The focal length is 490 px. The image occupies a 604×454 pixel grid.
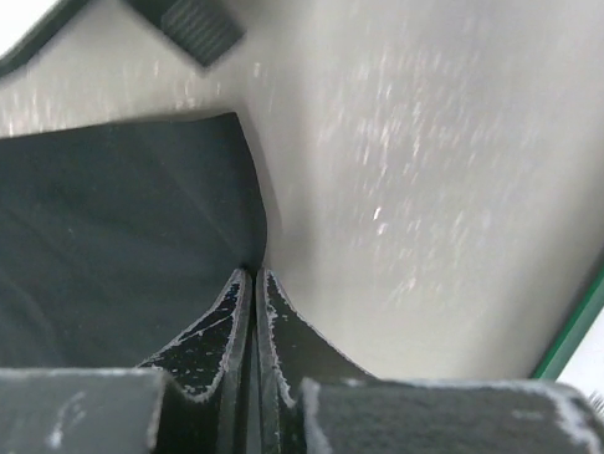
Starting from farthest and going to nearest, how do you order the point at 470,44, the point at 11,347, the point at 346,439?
the point at 11,347 > the point at 470,44 > the point at 346,439

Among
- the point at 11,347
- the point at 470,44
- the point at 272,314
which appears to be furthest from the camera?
the point at 11,347

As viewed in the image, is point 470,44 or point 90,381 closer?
point 90,381

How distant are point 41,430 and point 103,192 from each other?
0.121m

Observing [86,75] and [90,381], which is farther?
[86,75]

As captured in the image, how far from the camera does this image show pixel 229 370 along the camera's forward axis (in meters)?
0.076

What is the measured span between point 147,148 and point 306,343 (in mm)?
77

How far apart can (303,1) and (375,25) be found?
0.020 meters

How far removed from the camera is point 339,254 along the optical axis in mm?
151

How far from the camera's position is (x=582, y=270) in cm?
15.4

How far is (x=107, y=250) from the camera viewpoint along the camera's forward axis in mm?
149

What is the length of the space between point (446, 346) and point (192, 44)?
12.4 cm

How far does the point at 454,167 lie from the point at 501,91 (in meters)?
0.023

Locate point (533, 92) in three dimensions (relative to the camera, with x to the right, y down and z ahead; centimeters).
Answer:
(6.2, -3.6, 13.3)

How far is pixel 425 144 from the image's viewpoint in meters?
0.138

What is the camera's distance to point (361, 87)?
13.2cm

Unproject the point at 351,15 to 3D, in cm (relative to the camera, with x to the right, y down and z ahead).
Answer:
(1.3, -5.4, 12.4)

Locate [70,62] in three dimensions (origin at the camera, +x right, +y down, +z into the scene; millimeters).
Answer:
(-63, -45, 127)

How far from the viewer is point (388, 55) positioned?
129 millimetres

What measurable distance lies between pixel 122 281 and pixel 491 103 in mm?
122

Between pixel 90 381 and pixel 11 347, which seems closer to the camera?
pixel 90 381

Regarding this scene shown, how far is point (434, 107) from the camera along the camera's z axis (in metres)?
0.134

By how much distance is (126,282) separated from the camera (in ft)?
0.504
